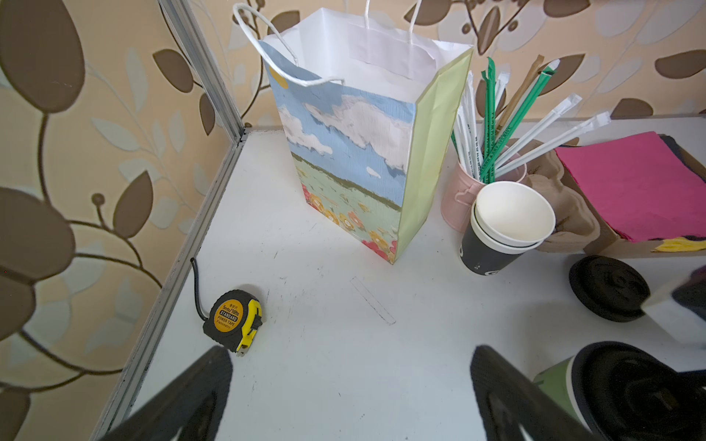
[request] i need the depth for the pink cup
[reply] 0.37 metres
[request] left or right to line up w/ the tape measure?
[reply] left
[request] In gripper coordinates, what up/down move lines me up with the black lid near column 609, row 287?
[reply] down 0.14 metres
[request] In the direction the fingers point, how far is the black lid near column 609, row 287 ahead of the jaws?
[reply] 0.20 metres
